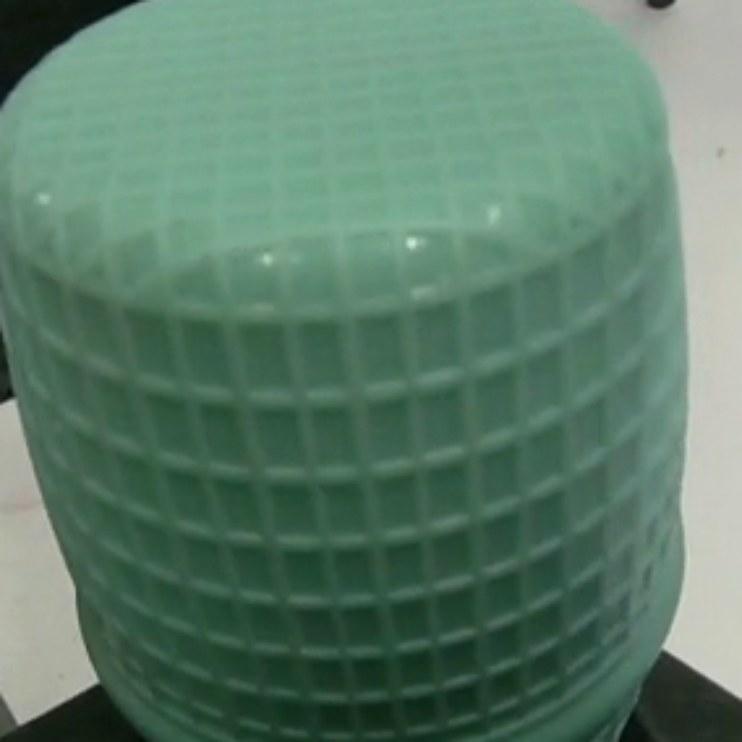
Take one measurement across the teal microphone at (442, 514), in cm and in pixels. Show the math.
Actual size ≈ 4.3 cm
Edge pixels: (67, 562), (679, 485)
Size in pixels = √((679 − 67)² + (562 − 485)²) = 617 px
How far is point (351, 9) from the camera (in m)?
0.075
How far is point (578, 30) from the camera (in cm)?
7.2
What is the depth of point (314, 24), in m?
0.073
